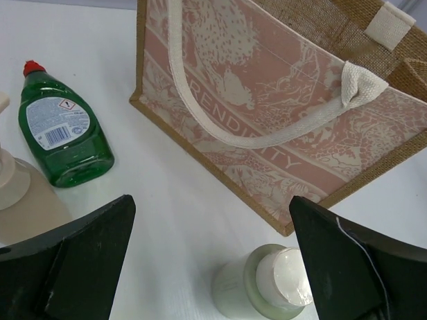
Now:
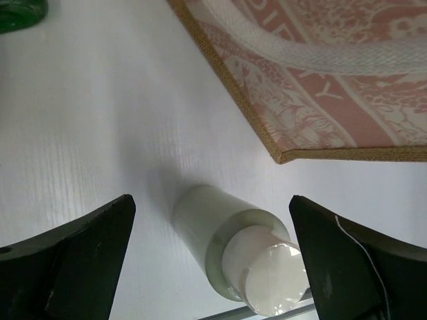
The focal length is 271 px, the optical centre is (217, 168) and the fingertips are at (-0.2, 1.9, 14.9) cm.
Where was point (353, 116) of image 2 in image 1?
[313, 172]
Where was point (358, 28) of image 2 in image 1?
[286, 122]
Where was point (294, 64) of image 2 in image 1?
[262, 145]
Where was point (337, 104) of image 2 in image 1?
[300, 169]
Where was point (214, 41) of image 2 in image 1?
[215, 162]
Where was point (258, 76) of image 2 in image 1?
[249, 171]
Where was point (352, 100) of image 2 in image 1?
[306, 162]
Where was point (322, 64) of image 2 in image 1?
[275, 140]
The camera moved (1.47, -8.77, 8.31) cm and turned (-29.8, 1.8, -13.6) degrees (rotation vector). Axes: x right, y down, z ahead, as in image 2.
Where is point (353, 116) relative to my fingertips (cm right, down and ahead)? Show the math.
Match in image 1: (313, 172)
Lens distortion: small
With the camera's turn undone = (313, 172) rotated by (29.8, -1.8, 13.6) degrees = (328, 46)
Shift in y = 46 - 116 = -70 px
Pixels from centre = 46 - 168 = -122 px
Depth = (focal length × move down - pixels from centre × move ahead) / shift = (271 × (-8.77) - (-122) × 8.31) / (-70) = (-2376.67 - (-1013.82)) / (-70) = -1362.85 / (-70) = 19.5 cm
Right of the camera ≈ 9.9 cm
Down from the camera ≈ -3.9 cm
Offset = (right, down, depth) - fingertips = (9.9, -3.9, 19.5) - (-0.2, 1.9, 14.9) = (10.1, -5.8, 4.6) cm
If I closed now, would that point be between the fingertips? no
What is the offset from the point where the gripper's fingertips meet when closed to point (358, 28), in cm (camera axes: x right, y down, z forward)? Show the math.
Match in image 1: (286, 122)
Lens distortion: small
With the camera's turn undone = (286, 122) rotated by (29.8, -1.8, 13.6) degrees = (323, -28)
Shift in y = -28 - 28 = -56 px
Pixels from centre = -28 - 168 = -196 px
Depth = (focal length × move down - pixels from centre × move ahead) / shift = (271 × (-8.77) - (-196) × 8.31) / (-56) = (-2376.67 - (-1628.76)) / (-56) = -747.91 / (-56) = 13.4 cm
Right of the camera ≈ 7.1 cm
Down from the camera ≈ -7.1 cm
Offset = (right, down, depth) - fingertips = (7.1, -7.1, 13.4) - (-0.2, 1.9, 14.9) = (7.3, -9.0, -1.5) cm
If I closed now, would that point be between the fingertips? no
